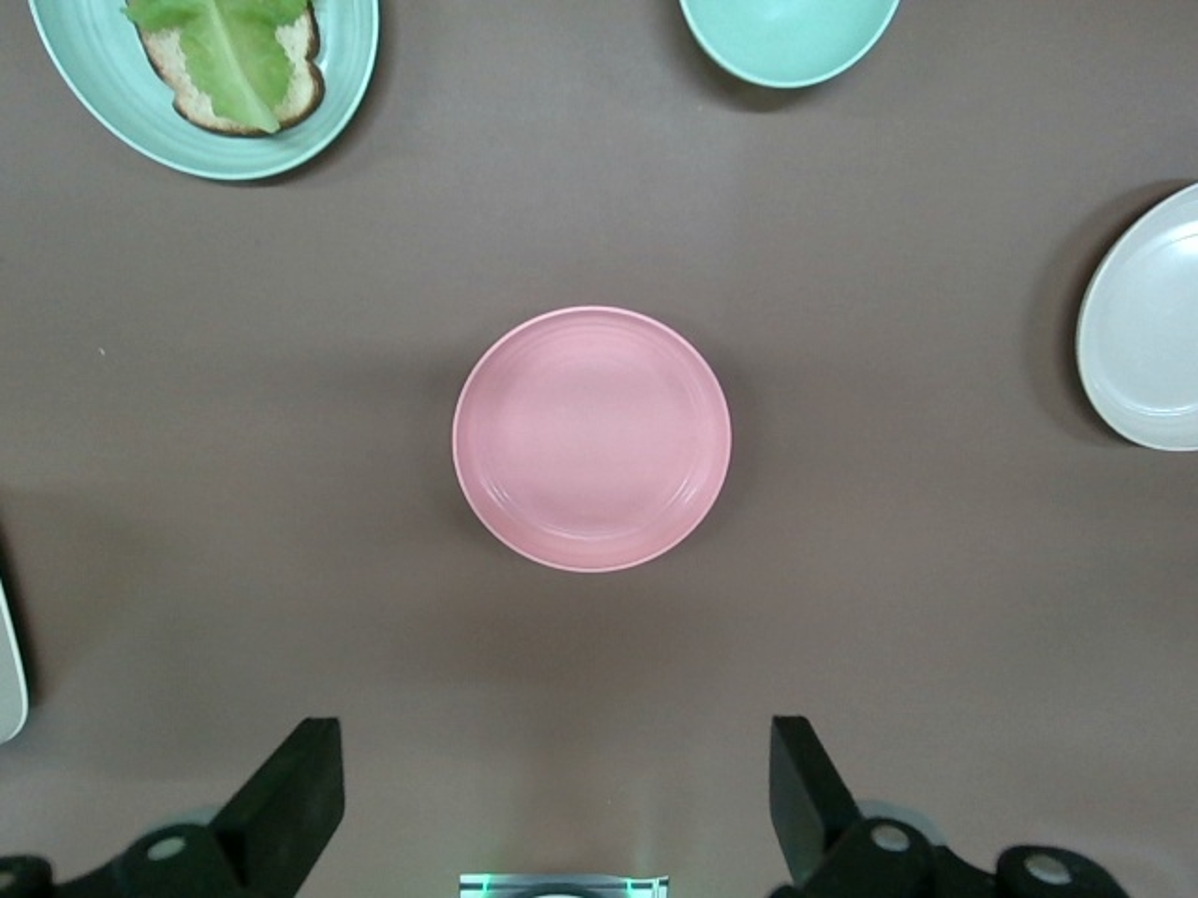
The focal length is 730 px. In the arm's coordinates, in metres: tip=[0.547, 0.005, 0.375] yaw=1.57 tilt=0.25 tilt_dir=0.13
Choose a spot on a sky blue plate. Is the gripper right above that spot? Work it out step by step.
Sky blue plate: at (772, 42)
Spot straight below the gripper: (571, 367)
Gap right in the picture ~ 0.132 m
Gap up in the picture ~ 0.206 m
Picture right, in the arm's axes = (cos(yaw), sin(yaw)) = (cos(1.57), sin(1.57)) = (0.001, 1.000)
Picture up, in the arm's axes = (-sin(yaw), cos(yaw)) = (-1.000, 0.001)
Move = gap right * picture right + gap up * picture up = 0.132 * (0.001, 1.000) + 0.206 * (-1.000, 0.001) = (-0.206, 0.132) m
Goal = tip + move = (0.547, 0.005) + (-0.206, 0.132) = (0.341, 0.137) m
Length of the move = sqrt((-0.206)**2 + 0.132**2) = 0.245 m
Lined up (within 0.02 m)? 0.245 >= 0.02, so no
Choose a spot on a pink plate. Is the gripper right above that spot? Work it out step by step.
Pink plate: at (592, 429)
Spot straight below the gripper: (571, 367)
Gap right in the picture ~ 0.015 m
Gap up in the picture ~ -0.047 m
Picture right, in the arm's axes = (cos(yaw), sin(yaw)) = (cos(1.57), sin(1.57)) = (0.001, 1.000)
Picture up, in the arm's axes = (-sin(yaw), cos(yaw)) = (-1.000, 0.001)
Move = gap right * picture right + gap up * picture up = 0.015 * (0.001, 1.000) + (-0.047) * (-1.000, 0.001) = (0.047, 0.015) m
Goal = tip + move = (0.547, 0.005) + (0.047, 0.015) = (0.594, 0.020) m
Length of the move = sqrt(0.047**2 + 0.015**2) = 0.049 m
Lined up (within 0.02 m)? 0.049 >= 0.02, so no
